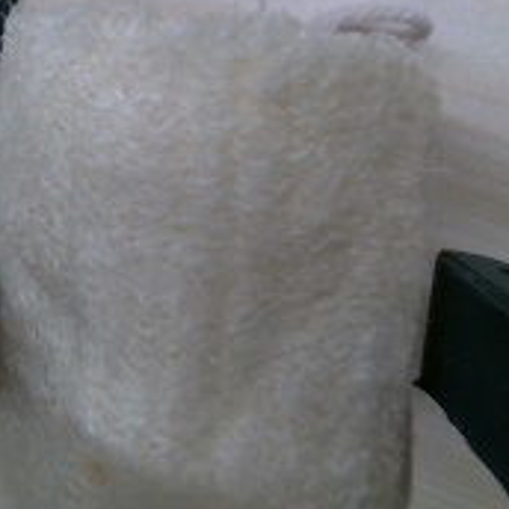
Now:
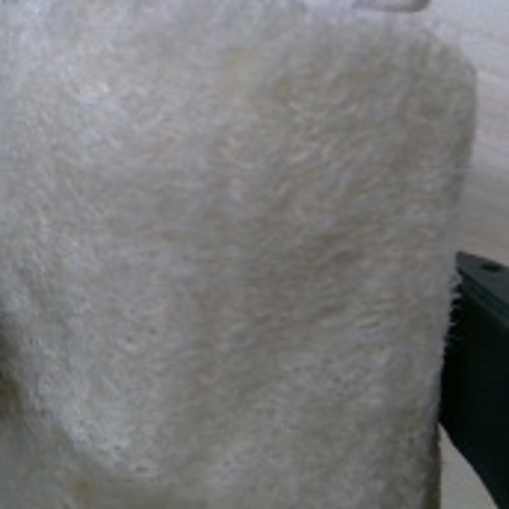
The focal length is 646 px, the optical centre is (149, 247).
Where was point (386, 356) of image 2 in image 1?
moved
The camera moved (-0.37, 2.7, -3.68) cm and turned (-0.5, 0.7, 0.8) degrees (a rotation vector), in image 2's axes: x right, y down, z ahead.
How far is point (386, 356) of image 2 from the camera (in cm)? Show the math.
In image 1: it moved, so can't triangulate
Depth ~ 7.3 cm
